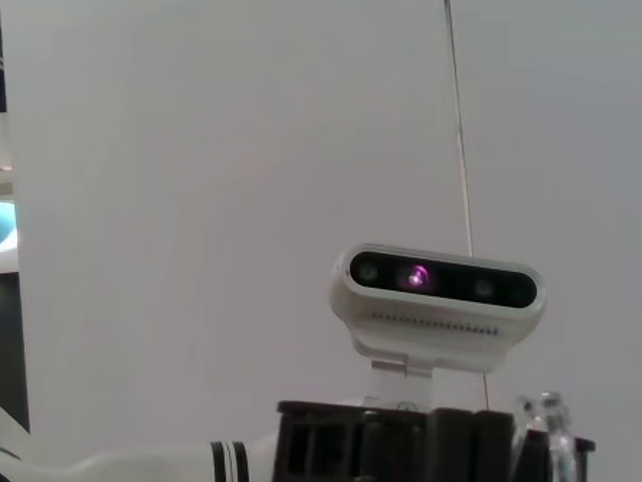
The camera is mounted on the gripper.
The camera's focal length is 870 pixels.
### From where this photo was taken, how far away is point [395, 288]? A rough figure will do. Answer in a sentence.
Point [395, 288] has a depth from the camera of 0.36 meters.

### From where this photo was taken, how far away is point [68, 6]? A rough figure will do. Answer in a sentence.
Point [68, 6] has a depth from the camera of 0.78 meters.

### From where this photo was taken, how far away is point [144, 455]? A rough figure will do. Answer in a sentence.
Point [144, 455] has a depth from the camera of 0.46 meters.

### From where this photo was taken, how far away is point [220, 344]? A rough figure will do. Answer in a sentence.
Point [220, 344] has a depth from the camera of 0.74 meters.

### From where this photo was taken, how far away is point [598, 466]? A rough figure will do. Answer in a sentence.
Point [598, 466] has a depth from the camera of 0.71 meters.

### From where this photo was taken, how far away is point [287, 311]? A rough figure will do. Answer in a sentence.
Point [287, 311] has a depth from the camera of 0.74 meters.

